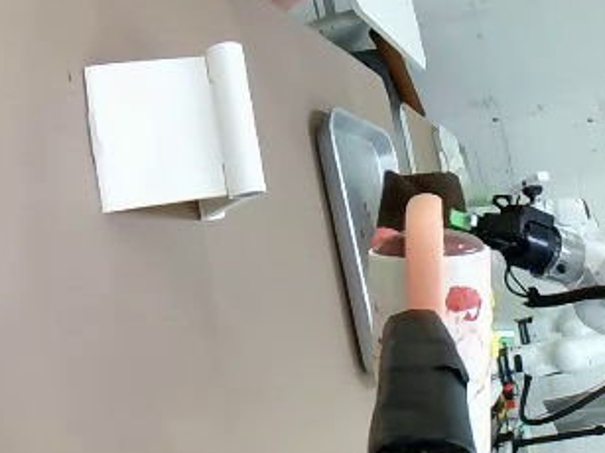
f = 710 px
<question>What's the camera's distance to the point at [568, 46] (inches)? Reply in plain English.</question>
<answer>The point at [568, 46] has a depth from the camera of 139.8 in.</answer>
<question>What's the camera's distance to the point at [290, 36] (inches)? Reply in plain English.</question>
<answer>The point at [290, 36] has a depth from the camera of 34.1 in.</answer>
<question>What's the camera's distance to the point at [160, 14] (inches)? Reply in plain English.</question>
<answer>The point at [160, 14] has a depth from the camera of 23.0 in.</answer>
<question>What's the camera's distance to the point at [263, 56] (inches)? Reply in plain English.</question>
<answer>The point at [263, 56] has a depth from the camera of 30.6 in.</answer>
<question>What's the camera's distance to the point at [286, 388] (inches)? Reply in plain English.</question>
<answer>The point at [286, 388] has a depth from the camera of 26.0 in.</answer>
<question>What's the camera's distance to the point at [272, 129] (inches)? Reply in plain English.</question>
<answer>The point at [272, 129] has a depth from the camera of 29.9 in.</answer>
